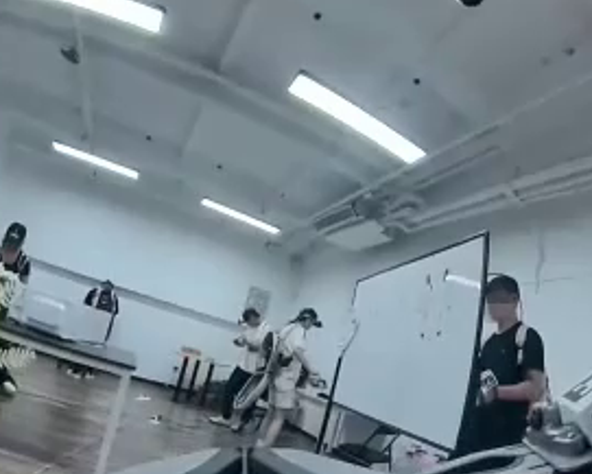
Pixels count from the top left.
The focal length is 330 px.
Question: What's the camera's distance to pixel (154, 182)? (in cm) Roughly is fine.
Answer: Around 520 cm.

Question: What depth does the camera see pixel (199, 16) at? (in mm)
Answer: Around 2806 mm.

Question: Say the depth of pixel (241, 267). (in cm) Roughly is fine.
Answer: Around 604 cm.

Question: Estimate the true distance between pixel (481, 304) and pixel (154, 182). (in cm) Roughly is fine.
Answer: Around 514 cm.

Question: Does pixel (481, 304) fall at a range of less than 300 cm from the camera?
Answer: Yes.

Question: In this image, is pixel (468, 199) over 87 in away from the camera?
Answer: Yes.

